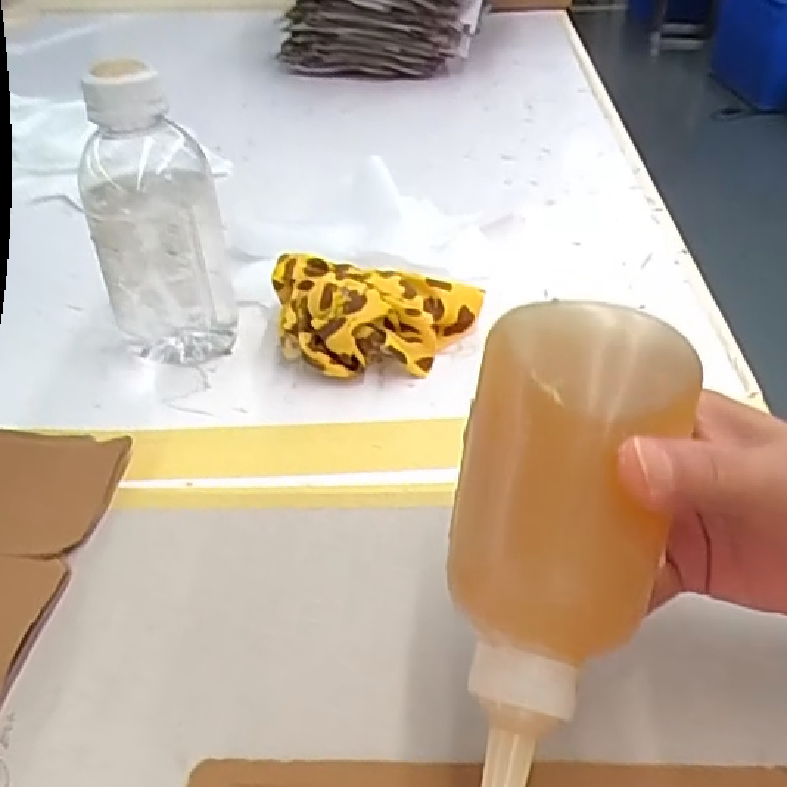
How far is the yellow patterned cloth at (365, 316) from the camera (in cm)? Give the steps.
Edge pixels: (271, 281), (479, 316)
Actual size ~ 11.8 cm
Apparent size = sqrt((479 - 271)**2 + (316 - 281)**2) = 211 px
Focal length ~ 830 px
Depth = focal length * actual size / apparent size = 830 * 11.8 / 211 = 46.4 cm
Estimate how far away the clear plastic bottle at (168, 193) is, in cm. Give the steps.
Edge pixels: (120, 58), (182, 365)
Actual size ~ 16.9 cm
Apparent size = sqrt((182 - 120)**2 + (365 - 58)**2) = 313 px
Depth = focal length * actual size / apparent size = 830 * 16.9 / 313 = 44.8 cm
